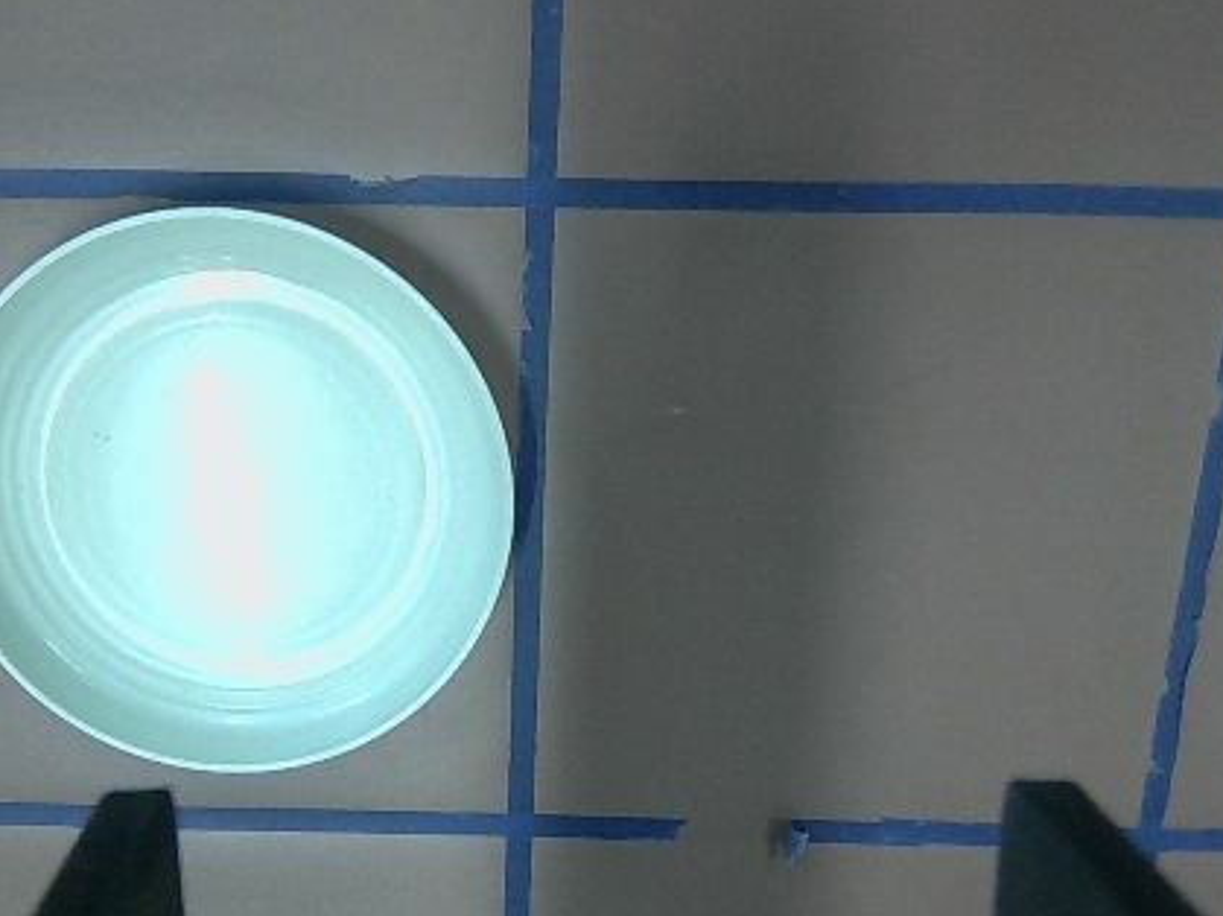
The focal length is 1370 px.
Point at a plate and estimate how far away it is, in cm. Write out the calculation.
Position in the image: (220, 453)
Edge pixels: (13, 283), (428, 698)
Span in pixels = √((428 - 13)² + (698 - 283)²) = 587 px
Physical span ≈ 19.6 cm
Distance from the camera = focal length · physical span / span in pixels = 1370 · 19.6 / 587 = 45.7 cm
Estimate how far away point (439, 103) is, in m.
0.45
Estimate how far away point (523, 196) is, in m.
0.45
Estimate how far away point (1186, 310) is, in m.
0.46
